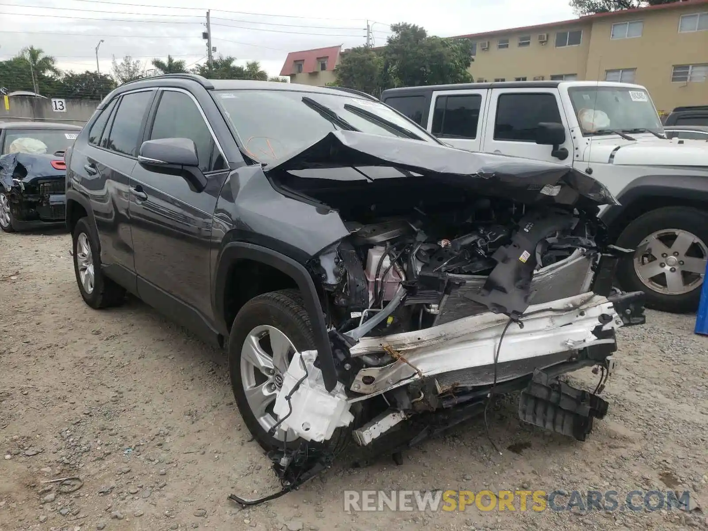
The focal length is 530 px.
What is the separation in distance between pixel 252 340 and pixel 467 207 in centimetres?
136

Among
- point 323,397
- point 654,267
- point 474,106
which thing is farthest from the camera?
point 474,106

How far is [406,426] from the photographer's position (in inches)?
101

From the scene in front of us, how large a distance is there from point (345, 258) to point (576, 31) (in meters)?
31.4

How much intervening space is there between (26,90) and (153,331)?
35030 mm

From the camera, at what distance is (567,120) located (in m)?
5.76

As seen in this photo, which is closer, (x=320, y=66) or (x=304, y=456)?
(x=304, y=456)

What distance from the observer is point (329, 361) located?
2102mm

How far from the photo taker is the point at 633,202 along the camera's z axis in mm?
5000

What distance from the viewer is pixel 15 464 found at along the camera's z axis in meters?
2.73

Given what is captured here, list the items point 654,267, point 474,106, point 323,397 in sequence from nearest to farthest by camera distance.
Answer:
point 323,397, point 654,267, point 474,106

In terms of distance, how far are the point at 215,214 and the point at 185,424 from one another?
1.25 m

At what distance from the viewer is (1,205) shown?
8.82m

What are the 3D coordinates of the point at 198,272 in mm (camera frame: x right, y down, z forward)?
(-894, 40, 3045)

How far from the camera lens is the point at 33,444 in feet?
9.49

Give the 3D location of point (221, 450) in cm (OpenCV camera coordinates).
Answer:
(-71, 99, 283)

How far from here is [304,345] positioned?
2312mm

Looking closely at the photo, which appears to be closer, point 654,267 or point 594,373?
point 594,373

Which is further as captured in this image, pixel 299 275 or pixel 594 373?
pixel 594 373

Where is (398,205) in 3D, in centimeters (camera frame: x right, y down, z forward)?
(24, -33, 290)

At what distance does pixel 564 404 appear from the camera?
2.61m

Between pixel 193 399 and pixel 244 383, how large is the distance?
776 millimetres

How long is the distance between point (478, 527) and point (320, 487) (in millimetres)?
750
